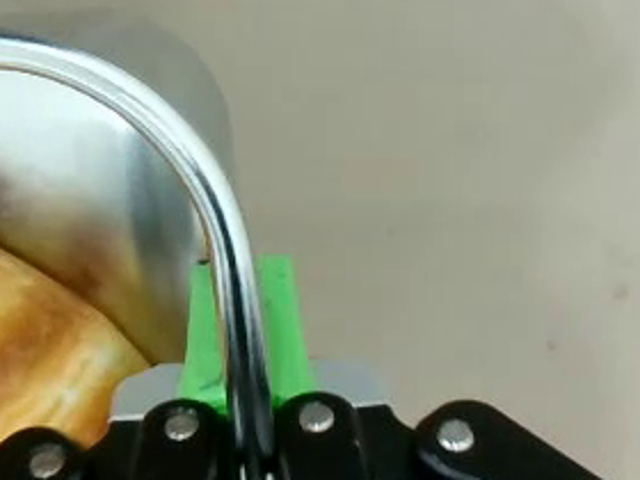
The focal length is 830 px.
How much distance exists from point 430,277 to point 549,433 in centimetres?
7.2

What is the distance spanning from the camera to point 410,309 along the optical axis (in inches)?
9.62

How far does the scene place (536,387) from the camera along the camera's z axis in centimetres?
25.6

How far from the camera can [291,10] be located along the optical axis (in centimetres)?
21.2

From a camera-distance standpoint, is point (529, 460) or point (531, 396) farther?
point (531, 396)

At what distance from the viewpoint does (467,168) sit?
0.229m

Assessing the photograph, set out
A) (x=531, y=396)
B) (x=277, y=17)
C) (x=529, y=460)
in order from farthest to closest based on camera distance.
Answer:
1. (x=531, y=396)
2. (x=277, y=17)
3. (x=529, y=460)

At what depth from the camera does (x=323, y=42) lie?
0.706 ft

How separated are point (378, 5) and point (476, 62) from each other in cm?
3.1

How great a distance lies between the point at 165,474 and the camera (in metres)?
0.099

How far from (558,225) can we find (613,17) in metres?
0.062

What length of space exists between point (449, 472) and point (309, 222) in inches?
5.46

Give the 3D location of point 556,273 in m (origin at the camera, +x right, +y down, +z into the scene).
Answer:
(0.070, 0.011, 0.241)

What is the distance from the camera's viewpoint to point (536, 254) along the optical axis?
23.9 centimetres

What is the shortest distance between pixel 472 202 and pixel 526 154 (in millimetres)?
21

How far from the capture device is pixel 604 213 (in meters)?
0.234

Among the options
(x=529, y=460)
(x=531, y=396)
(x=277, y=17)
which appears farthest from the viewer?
(x=531, y=396)

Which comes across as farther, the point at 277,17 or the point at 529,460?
the point at 277,17

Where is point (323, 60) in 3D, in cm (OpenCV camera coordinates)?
(0.1, -4.8, 21.7)

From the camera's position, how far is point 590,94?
22.1 centimetres

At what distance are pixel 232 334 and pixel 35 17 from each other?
132 mm

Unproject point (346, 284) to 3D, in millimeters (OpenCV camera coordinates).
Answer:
(8, 13, 241)
